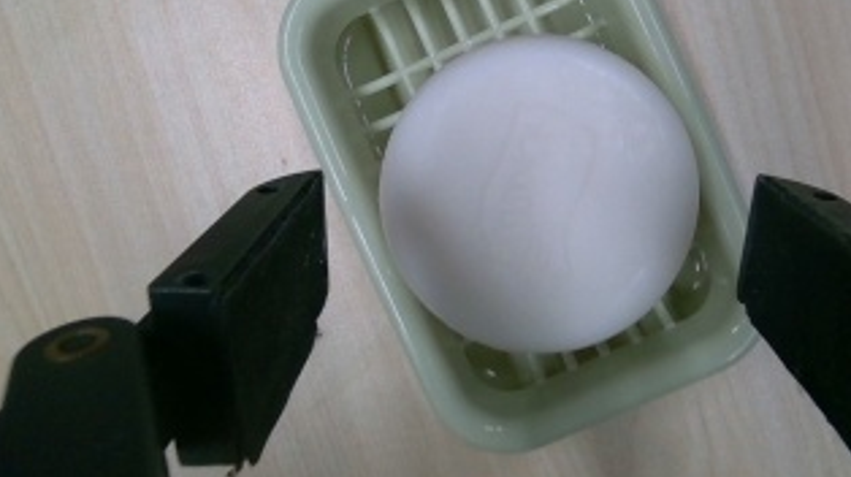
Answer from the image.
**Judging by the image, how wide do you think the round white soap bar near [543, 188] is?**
0.063 m.

